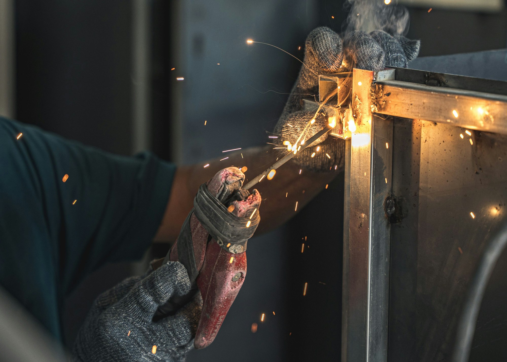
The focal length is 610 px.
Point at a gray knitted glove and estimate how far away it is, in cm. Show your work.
Location: (328, 63)
Edges: (294, 159), (374, 31)
Span in pixels = sqrt((374 - 294)**2 + (159 - 31)**2) = 151 px
True span ~ 16.5 cm
Distance from the camera = focal length * true span / span in pixels = 610 * 16.5 / 151 = 66.7 cm
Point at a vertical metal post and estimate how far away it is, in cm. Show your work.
Location: (346, 253)
Edges: (343, 360), (347, 139)
Span in pixels = sqrt((347 - 343)**2 + (360 - 139)**2) = 221 px
True span ~ 22.6 cm
Distance from the camera = focal length * true span / span in pixels = 610 * 22.6 / 221 = 62.4 cm
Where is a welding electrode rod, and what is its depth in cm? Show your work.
Location: (288, 156)
Edges: (243, 189), (330, 126)
Span in pixels = sqrt((330 - 243)**2 + (189 - 126)**2) = 107 px
True span ~ 11.1 cm
Distance from the camera = focal length * true span / span in pixels = 610 * 11.1 / 107 = 63.3 cm
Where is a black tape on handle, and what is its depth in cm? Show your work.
Location: (223, 221)
Edges: (193, 198), (247, 240)
Span in pixels = sqrt((247 - 193)**2 + (240 - 198)**2) = 68 px
True span ~ 6.4 cm
Distance from the camera = focal length * true span / span in pixels = 610 * 6.4 / 68 = 57.4 cm
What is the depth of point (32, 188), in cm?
82.4
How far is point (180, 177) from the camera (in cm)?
97.0
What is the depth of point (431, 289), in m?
0.571
